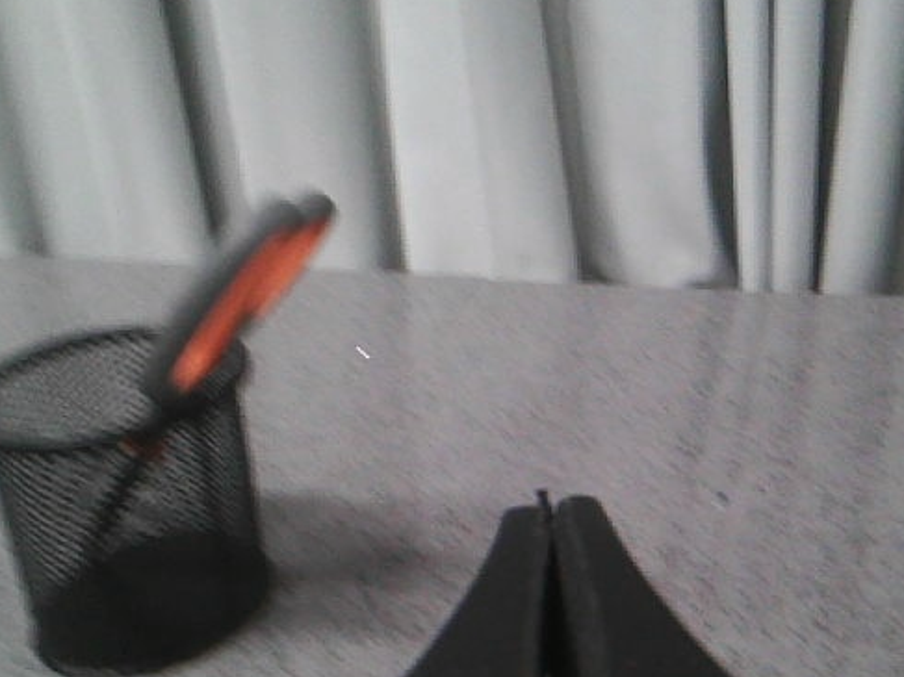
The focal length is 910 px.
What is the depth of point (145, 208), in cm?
69.2
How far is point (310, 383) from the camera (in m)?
0.51
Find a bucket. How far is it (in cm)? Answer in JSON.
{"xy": [127, 503], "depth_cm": 28.3}
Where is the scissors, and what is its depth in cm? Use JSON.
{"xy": [236, 297], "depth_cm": 24.3}
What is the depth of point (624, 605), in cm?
8.5
